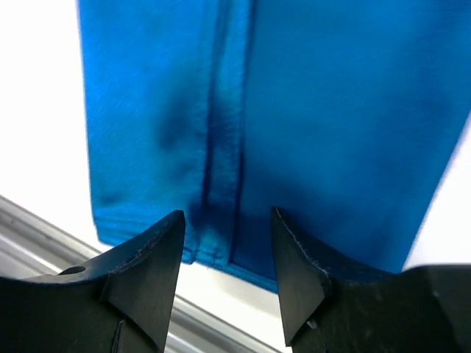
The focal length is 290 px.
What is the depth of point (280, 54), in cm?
12.0
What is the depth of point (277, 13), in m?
0.115
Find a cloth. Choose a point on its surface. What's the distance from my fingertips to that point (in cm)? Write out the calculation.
Where the fingertips would meet: pixel (226, 216), depth ≈ 14.9 cm
Cloth: pixel (322, 110), depth ≈ 12.2 cm
Ahead = object depth - fingertip depth = 12.2 - 14.9 = -2.7 cm
Right of the fingertips ≈ 4.1 cm
Down from the fingertips ≈ -4.8 cm
Total distance = sqrt(ahead^2 + right^2 + down^2) = sqrt((-2.7)^2 + 4.1^2 + (-4.8)^2) = 6.9 cm
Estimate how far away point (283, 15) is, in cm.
11.4
